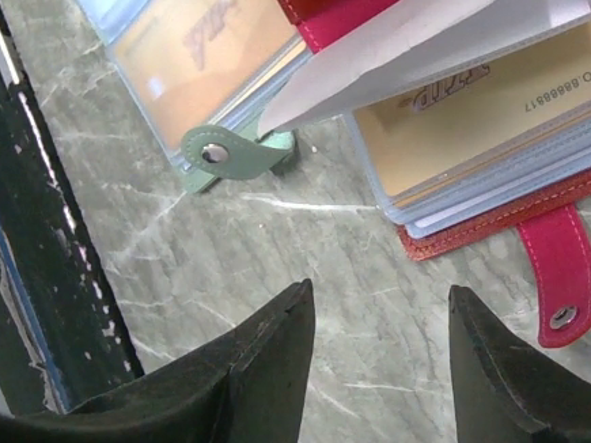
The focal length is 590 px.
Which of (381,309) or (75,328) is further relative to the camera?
(75,328)

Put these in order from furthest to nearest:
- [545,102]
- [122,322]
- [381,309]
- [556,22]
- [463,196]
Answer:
1. [122,322]
2. [381,309]
3. [463,196]
4. [545,102]
5. [556,22]

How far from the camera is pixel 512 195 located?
0.619 feet

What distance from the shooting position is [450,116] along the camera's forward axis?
7.33 inches

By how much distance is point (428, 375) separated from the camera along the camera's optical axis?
231 mm

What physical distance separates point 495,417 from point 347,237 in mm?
173

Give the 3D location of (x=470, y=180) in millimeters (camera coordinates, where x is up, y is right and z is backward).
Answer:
(14, 58, -187)

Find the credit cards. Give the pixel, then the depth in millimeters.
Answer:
(495,121), 177 millimeters

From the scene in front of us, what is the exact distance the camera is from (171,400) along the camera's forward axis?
8.1 cm

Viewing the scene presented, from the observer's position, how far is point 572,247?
0.605 ft

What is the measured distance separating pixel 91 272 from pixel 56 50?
114mm

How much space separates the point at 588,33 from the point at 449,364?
0.132m

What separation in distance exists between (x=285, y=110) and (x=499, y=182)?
72mm

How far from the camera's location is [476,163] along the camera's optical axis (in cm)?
18.4

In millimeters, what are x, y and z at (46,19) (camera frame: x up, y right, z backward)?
(100, -121, -318)

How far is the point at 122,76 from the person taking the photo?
281mm

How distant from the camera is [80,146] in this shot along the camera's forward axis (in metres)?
0.321

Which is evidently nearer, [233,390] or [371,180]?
[233,390]
